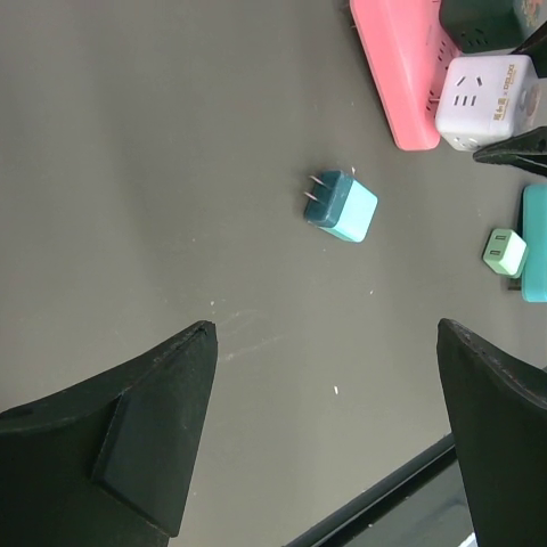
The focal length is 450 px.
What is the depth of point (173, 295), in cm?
28.7
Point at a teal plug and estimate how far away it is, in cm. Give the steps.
Location: (341, 207)
Opposite edges: (312, 191), (370, 220)
Span in the image = √((370 - 312)² + (220 - 191)²) = 65 px
Actual span ≈ 5.0 cm
Distance = focal length · actual span / span in the image = 450 · 5.0 / 65 = 34.6 cm
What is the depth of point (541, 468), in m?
0.073
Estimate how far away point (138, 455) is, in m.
0.091
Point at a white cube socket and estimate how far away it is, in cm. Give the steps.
Location: (490, 99)
Opposite edges: (440, 103), (538, 103)
Span in the image = 538 - 440 = 98 px
Actual span ≈ 7.4 cm
Distance = focal length · actual span / span in the image = 450 · 7.4 / 98 = 34.0 cm
